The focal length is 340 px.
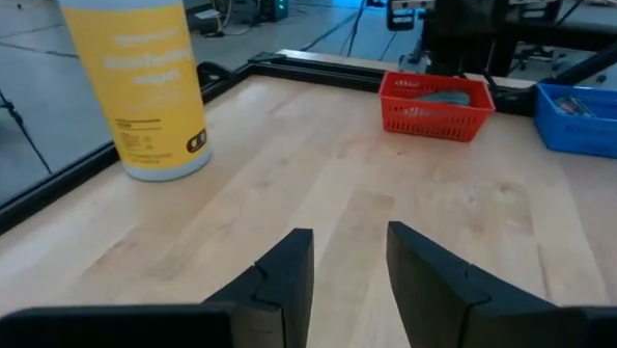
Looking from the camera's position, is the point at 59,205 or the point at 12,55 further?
the point at 12,55

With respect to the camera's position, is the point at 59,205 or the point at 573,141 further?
the point at 573,141

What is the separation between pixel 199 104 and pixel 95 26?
4.91 inches

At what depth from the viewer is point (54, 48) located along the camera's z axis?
344.9cm

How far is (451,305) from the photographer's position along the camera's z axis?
0.209 feet

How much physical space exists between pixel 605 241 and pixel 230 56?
3.244 meters

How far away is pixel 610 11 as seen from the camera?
81.3 cm

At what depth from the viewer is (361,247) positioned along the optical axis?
0.316m

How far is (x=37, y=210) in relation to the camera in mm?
360

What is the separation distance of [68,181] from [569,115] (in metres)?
0.608

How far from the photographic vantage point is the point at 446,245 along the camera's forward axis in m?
0.315

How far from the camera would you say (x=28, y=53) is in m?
3.535

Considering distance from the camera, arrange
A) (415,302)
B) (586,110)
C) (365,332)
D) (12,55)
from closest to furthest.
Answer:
(415,302), (365,332), (586,110), (12,55)

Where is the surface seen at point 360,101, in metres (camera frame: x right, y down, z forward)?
(0.090, -0.126, 0.581)

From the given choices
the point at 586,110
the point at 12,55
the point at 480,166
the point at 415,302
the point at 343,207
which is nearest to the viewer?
the point at 415,302

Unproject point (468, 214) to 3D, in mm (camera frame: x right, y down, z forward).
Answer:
(169, 43, 349)

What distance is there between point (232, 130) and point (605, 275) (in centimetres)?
45.7

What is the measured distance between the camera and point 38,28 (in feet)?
12.732

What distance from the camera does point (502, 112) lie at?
0.541 meters

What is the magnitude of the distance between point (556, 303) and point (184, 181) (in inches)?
15.25

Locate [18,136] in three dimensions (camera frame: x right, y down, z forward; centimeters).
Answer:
(-189.1, -24.4, 221.6)

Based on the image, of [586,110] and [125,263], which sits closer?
[125,263]

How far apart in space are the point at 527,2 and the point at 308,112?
316mm
